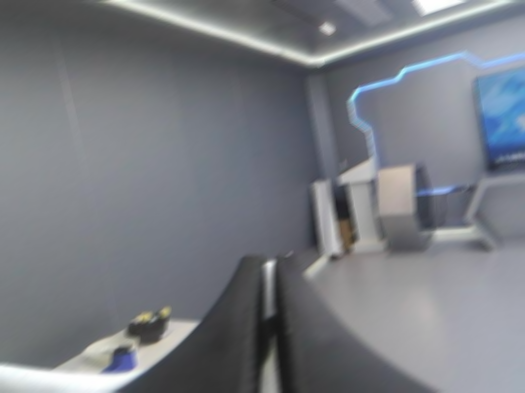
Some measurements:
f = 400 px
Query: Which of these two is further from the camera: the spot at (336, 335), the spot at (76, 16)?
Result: spot at (76, 16)
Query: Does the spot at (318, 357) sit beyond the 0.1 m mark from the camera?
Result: no
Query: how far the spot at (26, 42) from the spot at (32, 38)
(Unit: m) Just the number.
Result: 0.03
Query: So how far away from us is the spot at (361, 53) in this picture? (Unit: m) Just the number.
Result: 2.88
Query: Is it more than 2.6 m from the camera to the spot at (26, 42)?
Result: no
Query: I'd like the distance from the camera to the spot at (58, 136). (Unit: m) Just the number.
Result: 1.48
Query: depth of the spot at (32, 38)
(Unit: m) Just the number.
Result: 1.42
